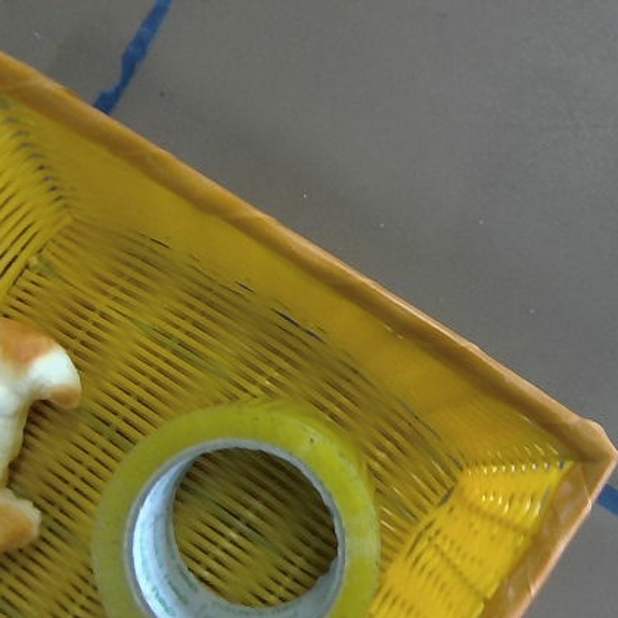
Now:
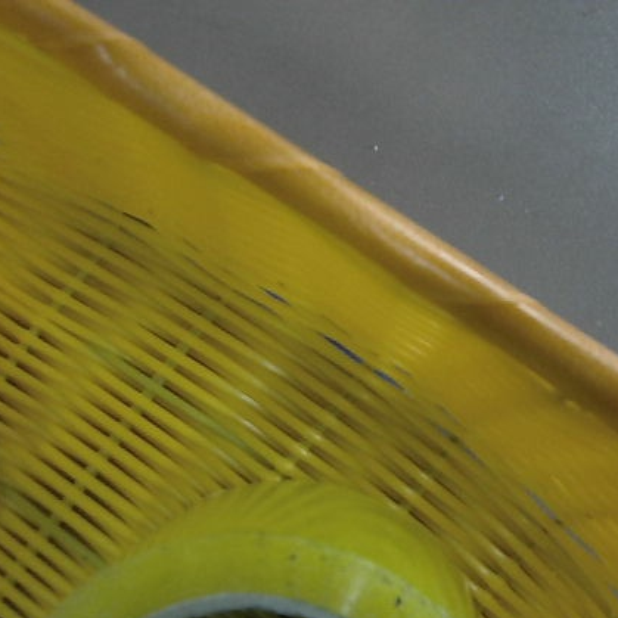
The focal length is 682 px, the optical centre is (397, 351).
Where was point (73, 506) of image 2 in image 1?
[123, 419]
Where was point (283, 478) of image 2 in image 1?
[253, 397]
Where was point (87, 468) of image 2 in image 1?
[132, 395]
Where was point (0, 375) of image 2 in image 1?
[76, 340]
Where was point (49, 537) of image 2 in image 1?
[109, 439]
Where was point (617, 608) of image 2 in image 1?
[453, 469]
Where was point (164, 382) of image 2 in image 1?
[178, 341]
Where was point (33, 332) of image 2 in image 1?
[96, 313]
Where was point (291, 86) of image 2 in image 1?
[253, 158]
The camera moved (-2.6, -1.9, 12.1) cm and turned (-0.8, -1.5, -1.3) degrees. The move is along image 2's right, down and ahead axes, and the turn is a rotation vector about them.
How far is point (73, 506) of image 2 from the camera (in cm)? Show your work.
Match in image 1: (123, 419)
Lens distortion: small
With the camera's turn undone = (123, 419) rotated by (0.8, 1.5, 1.3) degrees = (143, 403)
Shift in y = 403 − 506 = -103 px
Pixels from centre = 403 − 351 = 52 px
Depth = (focal length × move down − pixels from centre × move ahead) ÷ shift = (682 × (-1.9) − 52 × 12.1) ÷ (-103) = (-1295.8 − 629.2) ÷ (-103) = -1925 ÷ (-103) = 18.7 cm
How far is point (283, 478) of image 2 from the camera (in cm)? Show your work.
Match in image 1: (253, 397)
Lens distortion: small
With the camera's turn undone = (253, 397) rotated by (0.8, 1.5, 1.3) degrees = (271, 384)
Shift in y = 384 − 478 = -94 px
Pixels from centre = 384 − 351 = 33 px
Depth = (focal length × move down − pixels from centre × move ahead) ÷ shift = (682 × (-1.9) − 33 × 12.1) ÷ (-94) = (-1295.8 − 399.3) ÷ (-94) = -1695.1 ÷ (-94) = 18.0 cm
